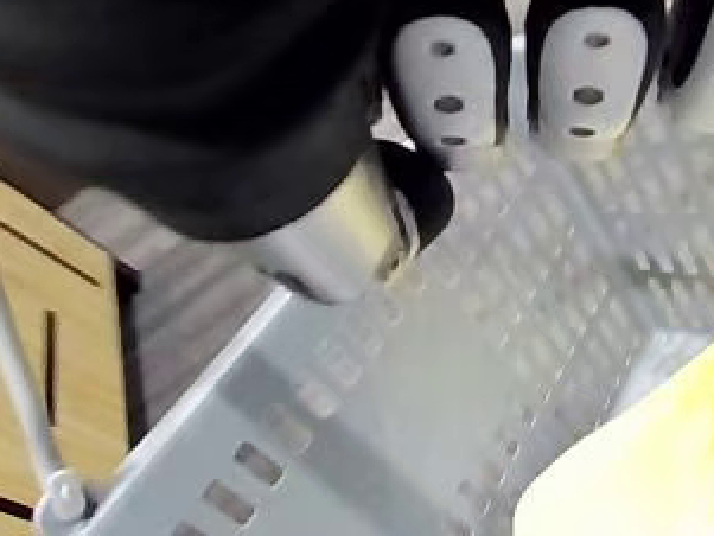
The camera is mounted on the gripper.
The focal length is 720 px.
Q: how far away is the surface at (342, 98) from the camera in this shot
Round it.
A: 7 cm
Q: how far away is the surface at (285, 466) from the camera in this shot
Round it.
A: 27 cm
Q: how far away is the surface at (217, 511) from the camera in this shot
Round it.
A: 25 cm
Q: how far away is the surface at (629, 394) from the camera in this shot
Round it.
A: 36 cm
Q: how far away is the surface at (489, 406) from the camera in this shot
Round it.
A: 32 cm
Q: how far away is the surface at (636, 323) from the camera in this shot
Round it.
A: 37 cm
